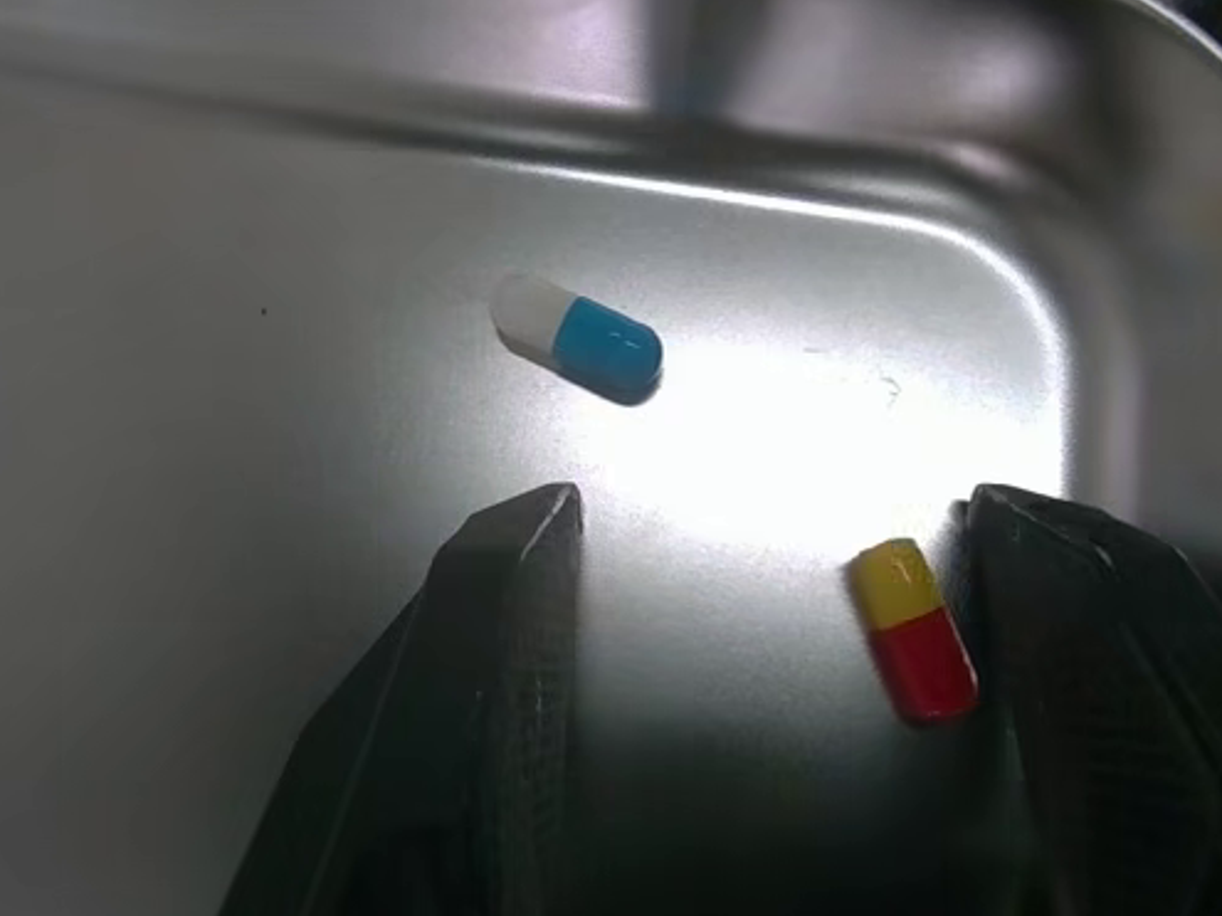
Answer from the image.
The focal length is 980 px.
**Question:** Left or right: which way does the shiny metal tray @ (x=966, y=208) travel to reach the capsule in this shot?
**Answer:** Left.

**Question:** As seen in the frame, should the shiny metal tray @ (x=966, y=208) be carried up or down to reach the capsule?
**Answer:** Down.

